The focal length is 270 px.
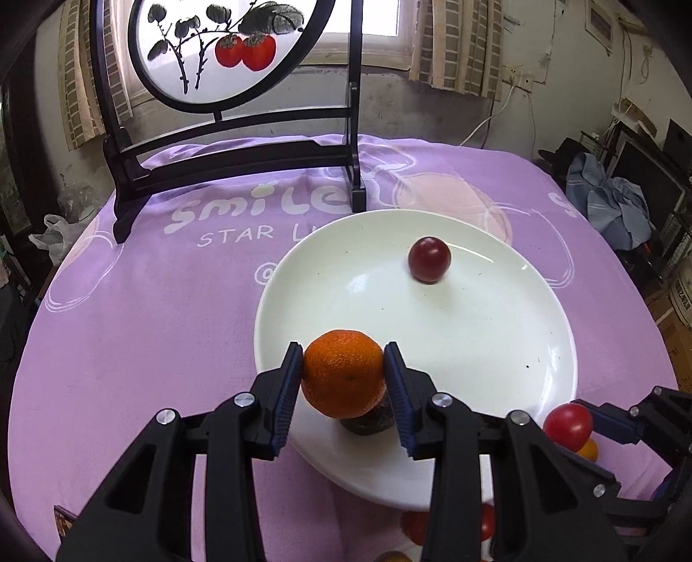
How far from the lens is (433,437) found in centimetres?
6.4

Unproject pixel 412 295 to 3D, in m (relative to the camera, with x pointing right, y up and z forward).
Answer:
(0.061, -0.009, 0.222)

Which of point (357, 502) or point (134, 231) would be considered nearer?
point (357, 502)

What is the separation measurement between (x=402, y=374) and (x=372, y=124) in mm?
983

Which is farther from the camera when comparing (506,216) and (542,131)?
(542,131)

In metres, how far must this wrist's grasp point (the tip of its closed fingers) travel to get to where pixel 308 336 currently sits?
0.07

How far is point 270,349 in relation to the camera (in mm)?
162

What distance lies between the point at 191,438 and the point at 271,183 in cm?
33.6

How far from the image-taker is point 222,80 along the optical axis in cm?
21.7

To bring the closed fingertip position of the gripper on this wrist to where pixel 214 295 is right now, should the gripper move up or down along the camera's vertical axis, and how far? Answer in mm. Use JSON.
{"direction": "up", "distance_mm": 25}

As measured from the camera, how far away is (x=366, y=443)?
0.462ft

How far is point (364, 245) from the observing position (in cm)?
24.5

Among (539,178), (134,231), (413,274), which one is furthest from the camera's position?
(539,178)

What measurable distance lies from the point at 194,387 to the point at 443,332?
19.7cm

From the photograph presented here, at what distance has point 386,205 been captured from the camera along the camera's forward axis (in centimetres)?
31.2

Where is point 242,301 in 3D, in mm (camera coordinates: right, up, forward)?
(-85, -14, 216)

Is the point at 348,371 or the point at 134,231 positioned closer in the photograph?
the point at 348,371

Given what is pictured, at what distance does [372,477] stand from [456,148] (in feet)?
1.69

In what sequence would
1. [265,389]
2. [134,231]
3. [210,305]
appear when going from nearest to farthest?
[265,389] → [210,305] → [134,231]

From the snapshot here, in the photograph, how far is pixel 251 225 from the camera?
272 mm

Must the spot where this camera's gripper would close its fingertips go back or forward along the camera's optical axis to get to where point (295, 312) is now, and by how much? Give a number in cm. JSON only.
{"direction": "forward", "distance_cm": 6.6}

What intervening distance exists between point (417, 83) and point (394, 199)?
751 mm

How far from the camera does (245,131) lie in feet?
2.64

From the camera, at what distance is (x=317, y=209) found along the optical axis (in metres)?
0.30

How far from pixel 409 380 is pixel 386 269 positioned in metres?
0.16

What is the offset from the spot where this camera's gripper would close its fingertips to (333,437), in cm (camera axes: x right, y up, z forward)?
(-0.5, -5.6, 0.9)

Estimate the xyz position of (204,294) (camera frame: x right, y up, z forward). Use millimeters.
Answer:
(-124, -9, 218)
